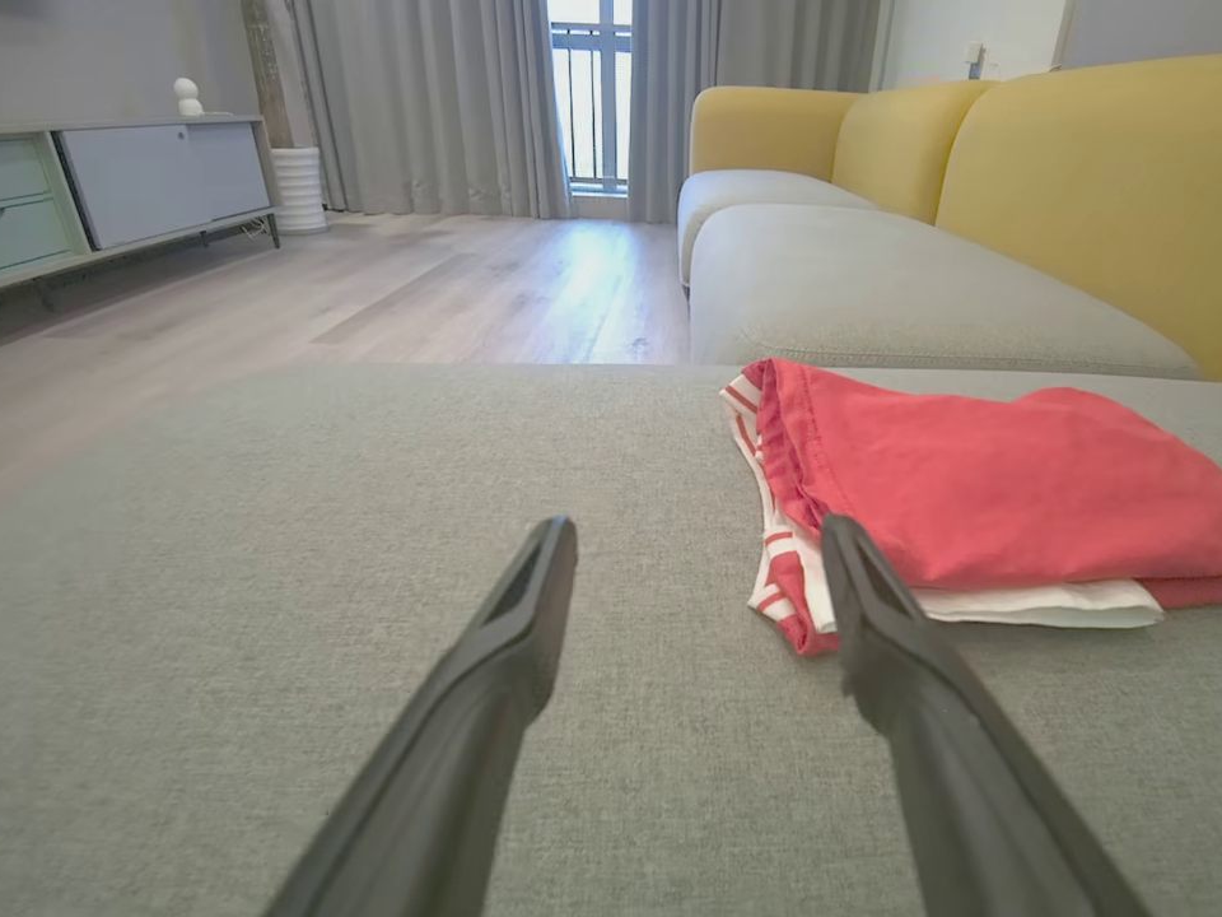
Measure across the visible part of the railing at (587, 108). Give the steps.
True span ≈ 38.8 cm
Edge pixels: (559, 108), (629, 108)
Apparent span = 629 − 559 = 70 px
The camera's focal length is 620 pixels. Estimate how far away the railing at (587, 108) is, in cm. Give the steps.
Distance from the camera = focal length × true span / apparent span = 620 × 38.8 / 70 = 343.7 cm
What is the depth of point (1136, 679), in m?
0.209
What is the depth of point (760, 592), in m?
0.230
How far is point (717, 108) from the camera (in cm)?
251.8
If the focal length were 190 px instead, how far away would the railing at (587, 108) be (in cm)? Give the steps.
Distance from the camera = focal length × true span / apparent span = 190 × 38.8 / 70 = 105.3 cm
